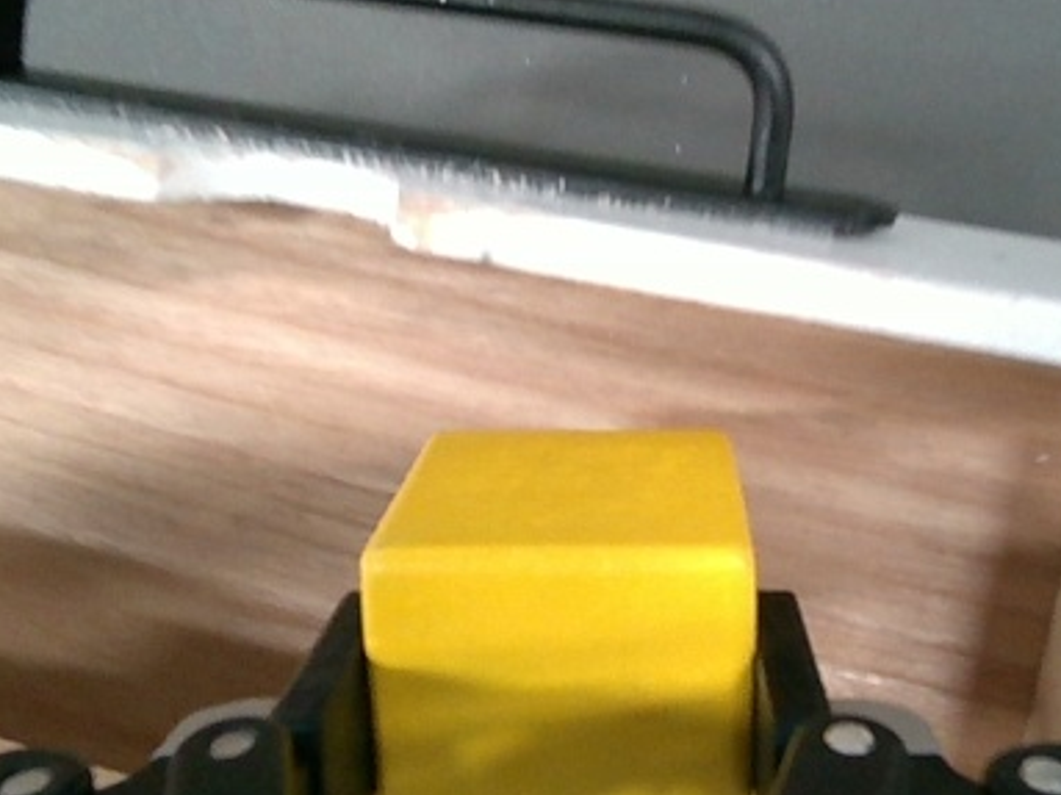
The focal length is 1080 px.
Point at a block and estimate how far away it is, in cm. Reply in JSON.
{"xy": [558, 577], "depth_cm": 13.3}
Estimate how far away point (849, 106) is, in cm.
33.0
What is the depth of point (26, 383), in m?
0.254
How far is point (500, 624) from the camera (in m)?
0.134
